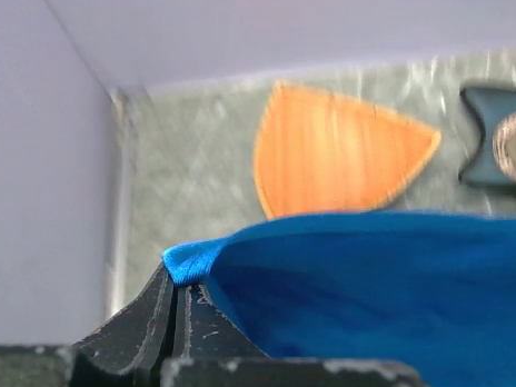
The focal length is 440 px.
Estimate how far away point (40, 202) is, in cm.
48.4
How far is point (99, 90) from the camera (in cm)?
66.8
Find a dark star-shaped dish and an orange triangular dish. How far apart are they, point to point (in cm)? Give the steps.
Dark star-shaped dish: pixel (515, 156), depth ≈ 54.1 cm
Orange triangular dish: pixel (331, 152), depth ≈ 59.3 cm
Offset in the image plane ≈ 21.7 cm
Depth offset = 59.3 - 54.1 = 5.2 cm
Distance = sqrt(offset in the image plane^2 + depth offset^2) = sqrt(21.7^2 + 5.2^2) = 22.3 cm
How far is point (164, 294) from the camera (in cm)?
11.2
